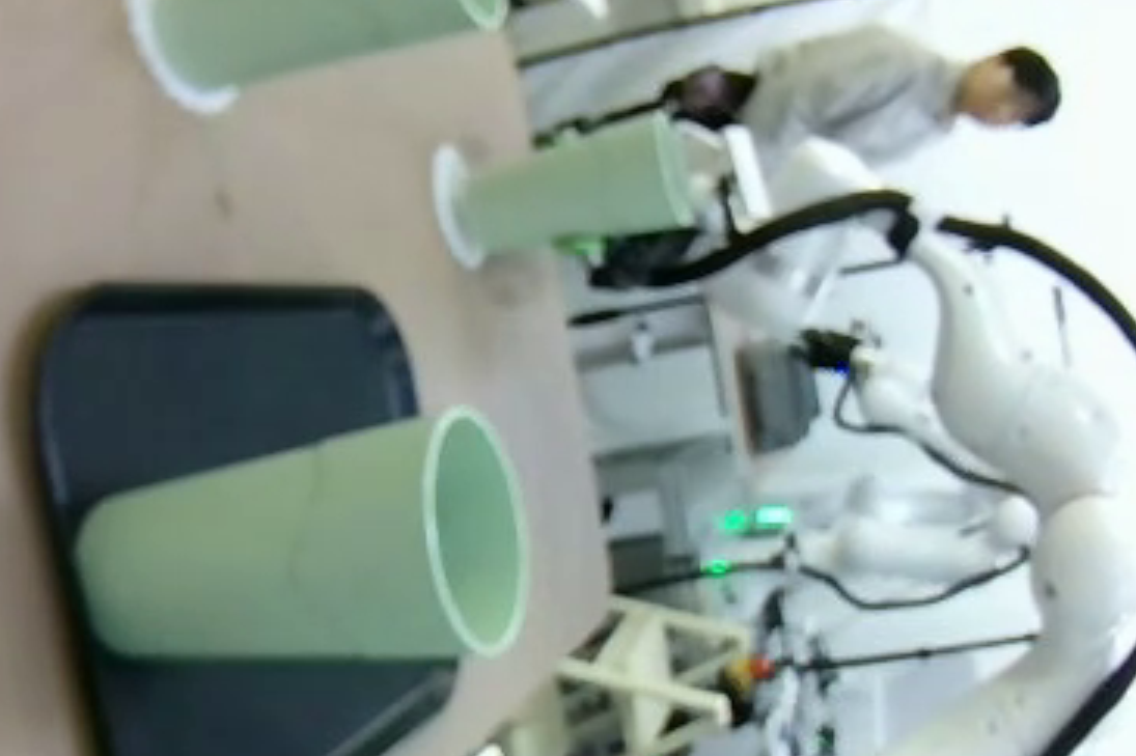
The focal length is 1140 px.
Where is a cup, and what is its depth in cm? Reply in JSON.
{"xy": [356, 546], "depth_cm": 36.7}
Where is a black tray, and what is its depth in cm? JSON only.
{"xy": [163, 384], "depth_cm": 50.3}
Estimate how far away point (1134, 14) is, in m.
2.56
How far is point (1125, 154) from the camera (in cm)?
287.1
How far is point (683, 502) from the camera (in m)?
2.60
